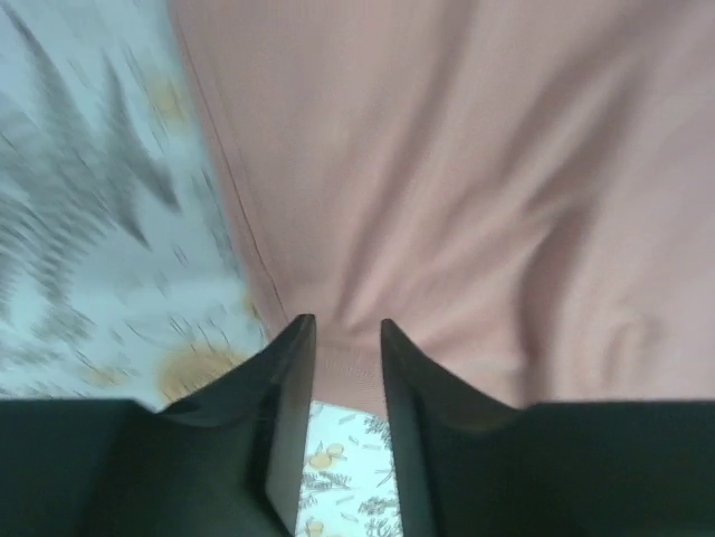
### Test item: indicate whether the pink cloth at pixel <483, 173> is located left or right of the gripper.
Right

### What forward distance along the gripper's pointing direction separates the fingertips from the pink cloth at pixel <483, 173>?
About 5.4 centimetres

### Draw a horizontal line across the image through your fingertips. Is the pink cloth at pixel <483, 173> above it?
Yes

